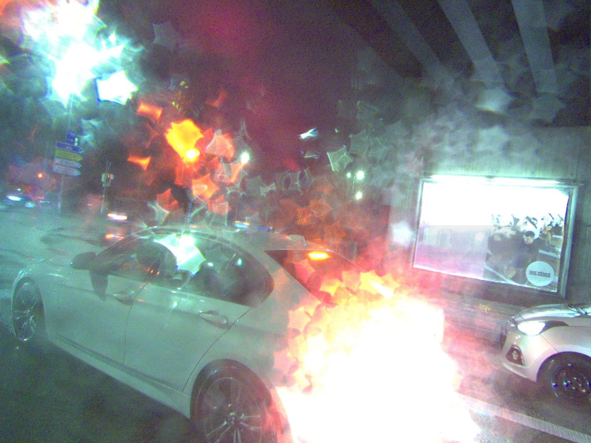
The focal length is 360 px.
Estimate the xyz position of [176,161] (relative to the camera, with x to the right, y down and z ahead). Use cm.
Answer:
(-1924, -935, 6040)

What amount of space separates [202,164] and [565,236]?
10.7m

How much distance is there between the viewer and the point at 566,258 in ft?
28.6

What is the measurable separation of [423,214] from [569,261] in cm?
374

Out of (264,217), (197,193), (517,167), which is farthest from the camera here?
(264,217)

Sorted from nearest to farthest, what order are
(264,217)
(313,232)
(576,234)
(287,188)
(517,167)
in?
(576,234) → (517,167) → (313,232) → (287,188) → (264,217)

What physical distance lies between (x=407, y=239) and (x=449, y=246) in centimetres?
123

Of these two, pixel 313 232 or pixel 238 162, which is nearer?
pixel 313 232

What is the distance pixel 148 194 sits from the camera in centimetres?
5170

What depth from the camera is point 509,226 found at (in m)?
9.41

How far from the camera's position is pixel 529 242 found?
918 centimetres

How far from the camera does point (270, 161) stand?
30063 mm

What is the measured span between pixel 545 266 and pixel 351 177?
95.1 ft

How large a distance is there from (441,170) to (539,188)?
98.9 inches

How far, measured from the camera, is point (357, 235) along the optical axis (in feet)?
49.3

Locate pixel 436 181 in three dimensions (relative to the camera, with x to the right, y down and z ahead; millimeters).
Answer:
(4104, -1125, 10442)

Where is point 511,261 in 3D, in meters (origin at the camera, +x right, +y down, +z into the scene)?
(5.70, 1.03, 9.35)

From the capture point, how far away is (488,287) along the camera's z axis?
966 centimetres

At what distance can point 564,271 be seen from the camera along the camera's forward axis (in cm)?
870

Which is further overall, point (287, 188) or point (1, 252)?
point (287, 188)

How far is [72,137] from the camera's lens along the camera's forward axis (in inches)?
1001

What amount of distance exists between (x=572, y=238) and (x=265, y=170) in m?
22.9

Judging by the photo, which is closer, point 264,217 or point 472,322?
point 472,322
